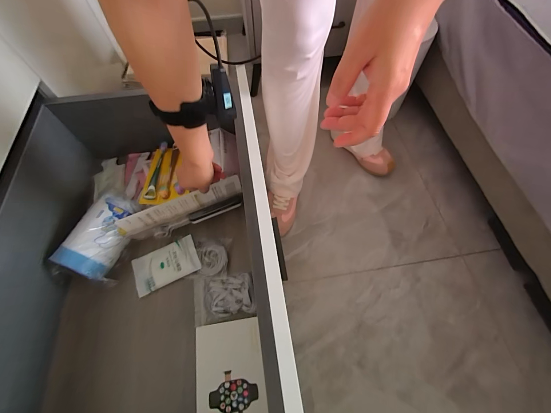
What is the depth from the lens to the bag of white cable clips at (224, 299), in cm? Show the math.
Edge pixels: (194, 305), (255, 305)
Real size parallel to the image plane ≈ 11.1 cm
Size in pixels = 255 − 194 = 61 px
Focal length ≈ 250 px
Distance = focal length × real size ÷ size in pixels = 250 × 11.1 ÷ 61 = 45.5 cm
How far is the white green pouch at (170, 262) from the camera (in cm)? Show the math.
Edge pixels: (135, 280), (196, 252)
Real size parallel to the image plane ≈ 13.3 cm
Size in pixels = √((196 − 135)² + (280 − 252)²) = 67 px
Distance = focal length × real size ÷ size in pixels = 250 × 13.3 ÷ 67 = 49.6 cm
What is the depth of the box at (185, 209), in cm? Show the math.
Edge pixels: (119, 232), (240, 184)
Real size parallel to the image plane ≈ 25.5 cm
Size in pixels = √((240 − 119)² + (232 − 184)²) = 130 px
Distance = focal length × real size ÷ size in pixels = 250 × 25.5 ÷ 130 = 49.0 cm
